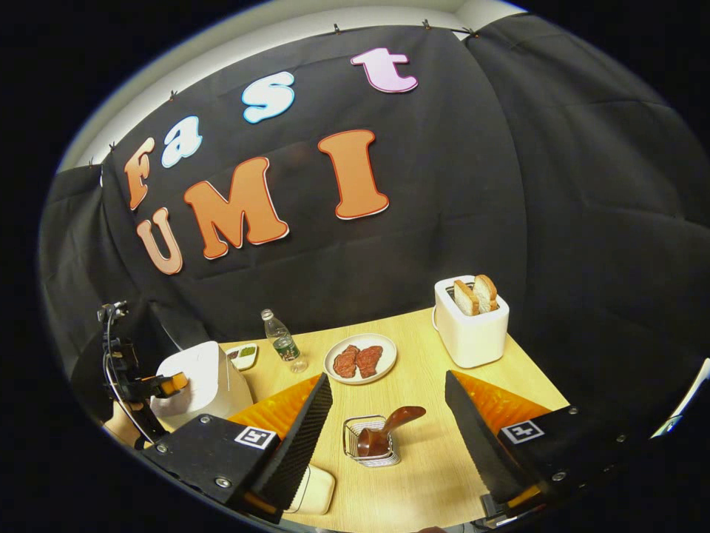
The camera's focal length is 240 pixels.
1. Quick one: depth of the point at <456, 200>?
65.5 centimetres
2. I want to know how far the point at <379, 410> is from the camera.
40.2 centimetres
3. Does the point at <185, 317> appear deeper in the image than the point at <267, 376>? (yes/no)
yes
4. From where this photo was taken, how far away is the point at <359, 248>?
73.1 centimetres
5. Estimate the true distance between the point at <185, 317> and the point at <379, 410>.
100.5 centimetres
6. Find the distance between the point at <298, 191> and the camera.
66.9 centimetres
